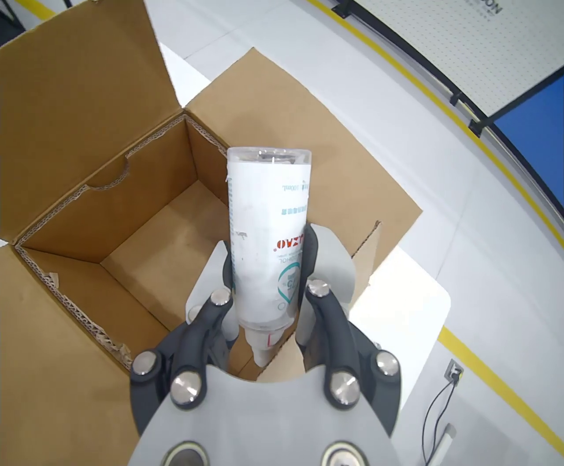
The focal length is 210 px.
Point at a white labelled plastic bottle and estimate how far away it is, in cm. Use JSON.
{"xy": [265, 197], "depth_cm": 9.4}
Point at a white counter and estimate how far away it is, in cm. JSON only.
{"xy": [405, 282], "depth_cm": 45.1}
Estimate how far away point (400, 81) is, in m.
1.589
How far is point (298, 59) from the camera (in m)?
1.391
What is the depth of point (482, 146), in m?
1.654
